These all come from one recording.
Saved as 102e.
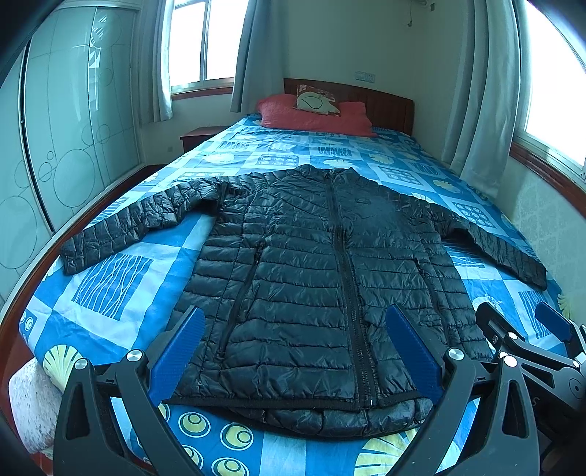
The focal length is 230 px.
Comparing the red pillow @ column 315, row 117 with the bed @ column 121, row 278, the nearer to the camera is the bed.
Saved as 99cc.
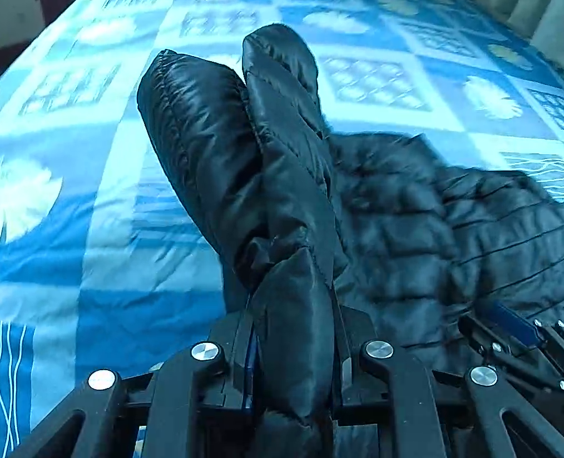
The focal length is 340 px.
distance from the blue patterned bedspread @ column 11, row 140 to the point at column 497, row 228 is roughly 2.0 feet
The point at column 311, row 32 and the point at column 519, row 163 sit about 1.5 feet from each other.
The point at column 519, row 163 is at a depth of 1.4 feet.
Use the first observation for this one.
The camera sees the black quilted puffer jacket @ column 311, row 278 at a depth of 1.1 feet.
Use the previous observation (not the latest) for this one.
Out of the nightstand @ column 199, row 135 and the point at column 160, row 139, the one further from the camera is the point at column 160, row 139.
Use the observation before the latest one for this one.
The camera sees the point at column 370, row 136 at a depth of 4.6 feet.
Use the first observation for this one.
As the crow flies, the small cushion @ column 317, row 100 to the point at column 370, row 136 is 1.5 feet.
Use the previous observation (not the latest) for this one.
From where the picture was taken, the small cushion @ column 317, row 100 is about 4.5 feet away.
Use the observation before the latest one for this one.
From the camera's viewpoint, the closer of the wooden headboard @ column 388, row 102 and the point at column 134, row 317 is the point at column 134, row 317.
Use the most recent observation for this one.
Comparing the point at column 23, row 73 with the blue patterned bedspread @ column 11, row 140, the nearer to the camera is the blue patterned bedspread @ column 11, row 140.
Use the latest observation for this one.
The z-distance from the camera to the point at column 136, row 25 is 1.8 feet.
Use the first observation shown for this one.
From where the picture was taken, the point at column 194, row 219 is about 1.5 feet away.
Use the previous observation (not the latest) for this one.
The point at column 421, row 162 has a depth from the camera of 3.5 feet.
